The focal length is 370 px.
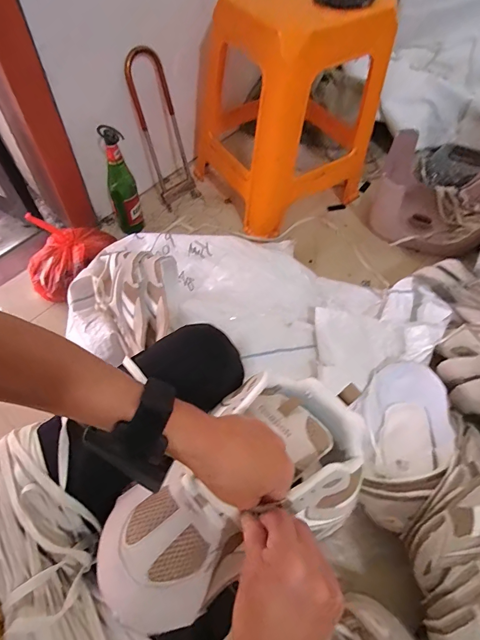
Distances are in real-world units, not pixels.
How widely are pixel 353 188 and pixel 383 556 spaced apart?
0.862m

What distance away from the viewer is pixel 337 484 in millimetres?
330

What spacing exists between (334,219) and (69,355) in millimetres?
959

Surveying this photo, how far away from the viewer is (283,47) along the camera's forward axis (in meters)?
0.665

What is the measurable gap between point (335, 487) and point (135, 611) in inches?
7.40

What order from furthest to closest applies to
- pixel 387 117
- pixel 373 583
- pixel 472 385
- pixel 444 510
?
pixel 387 117 > pixel 472 385 > pixel 373 583 > pixel 444 510

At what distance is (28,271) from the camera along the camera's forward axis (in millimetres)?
792

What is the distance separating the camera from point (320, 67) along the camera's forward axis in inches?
28.34

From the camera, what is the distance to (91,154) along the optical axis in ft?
3.408

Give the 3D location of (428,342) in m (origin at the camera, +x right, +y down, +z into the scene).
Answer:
(0.376, 0.042, 0.800)

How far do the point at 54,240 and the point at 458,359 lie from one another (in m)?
0.876

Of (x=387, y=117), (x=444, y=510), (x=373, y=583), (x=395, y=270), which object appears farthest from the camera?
(x=387, y=117)

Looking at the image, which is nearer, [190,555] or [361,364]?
[190,555]

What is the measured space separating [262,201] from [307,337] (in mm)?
363

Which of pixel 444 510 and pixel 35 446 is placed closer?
pixel 35 446

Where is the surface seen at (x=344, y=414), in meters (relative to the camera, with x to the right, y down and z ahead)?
(0.099, 0.091, 0.377)

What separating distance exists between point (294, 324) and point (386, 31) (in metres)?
0.607

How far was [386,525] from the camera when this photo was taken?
2.037ft

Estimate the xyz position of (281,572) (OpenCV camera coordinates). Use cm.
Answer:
(2.6, 16.7, 25.6)

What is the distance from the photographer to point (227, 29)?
0.838 meters

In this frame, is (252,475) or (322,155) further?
(322,155)

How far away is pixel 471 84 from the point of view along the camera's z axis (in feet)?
3.649

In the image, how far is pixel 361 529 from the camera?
0.670 meters
